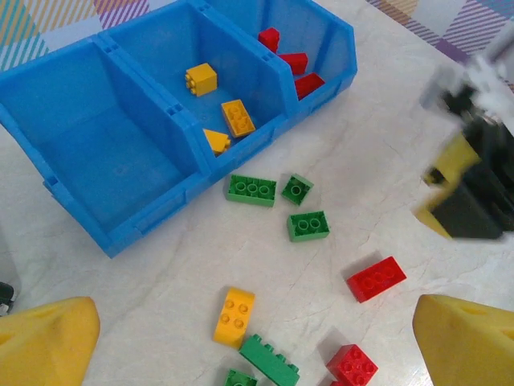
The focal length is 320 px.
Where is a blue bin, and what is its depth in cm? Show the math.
Position in the image: (120, 211)
Edge pixels: (135, 18), (240, 165)
Size in pixels = sqrt((240 - 135)^2 + (165 - 18)^2) = 181 px
Physical size ≈ 25.0 cm
Distance = focal length * physical size / size in pixels = 320 * 25.0 / 181 = 44.2 cm
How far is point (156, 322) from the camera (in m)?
0.355
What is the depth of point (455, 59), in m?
0.700
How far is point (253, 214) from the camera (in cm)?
43.1
